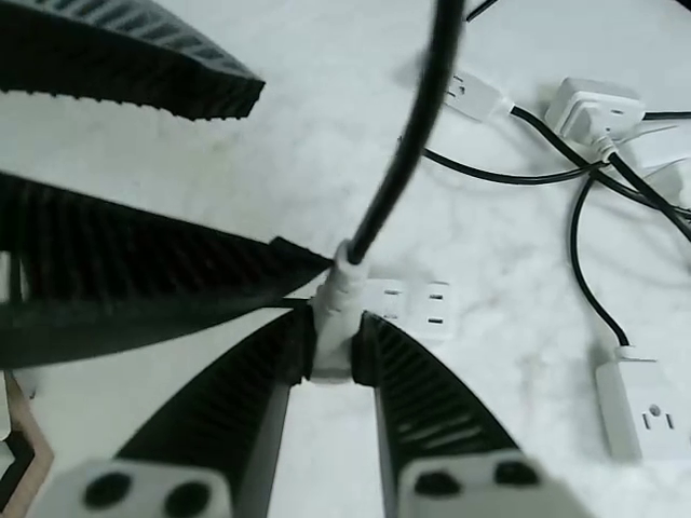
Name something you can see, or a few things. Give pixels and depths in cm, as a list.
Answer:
- white two-prong plug [332,308]: 12.3 cm
- white socket block [420,303]: 25.2 cm

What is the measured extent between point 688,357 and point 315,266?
0.25 metres

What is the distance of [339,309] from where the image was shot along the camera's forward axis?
12.2 centimetres

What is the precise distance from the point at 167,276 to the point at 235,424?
0.03 meters

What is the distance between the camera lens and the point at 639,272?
0.27 metres

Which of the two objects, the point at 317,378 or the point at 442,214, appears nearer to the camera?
the point at 317,378

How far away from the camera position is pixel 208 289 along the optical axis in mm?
83

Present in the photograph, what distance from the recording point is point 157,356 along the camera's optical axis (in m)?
0.23

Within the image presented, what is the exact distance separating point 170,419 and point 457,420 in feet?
0.17

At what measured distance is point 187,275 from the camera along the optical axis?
82 millimetres

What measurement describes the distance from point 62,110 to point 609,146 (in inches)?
11.97

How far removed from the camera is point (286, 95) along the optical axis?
30.2 centimetres

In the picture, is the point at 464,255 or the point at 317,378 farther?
the point at 464,255

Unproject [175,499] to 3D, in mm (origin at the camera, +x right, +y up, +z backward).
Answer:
(-23, -35, -70)

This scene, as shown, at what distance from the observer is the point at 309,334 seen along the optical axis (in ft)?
0.41

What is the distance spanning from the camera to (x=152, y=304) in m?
0.08

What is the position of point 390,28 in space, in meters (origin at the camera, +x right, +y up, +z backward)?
(0.035, 0.153, -0.338)

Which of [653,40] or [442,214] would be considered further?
[653,40]
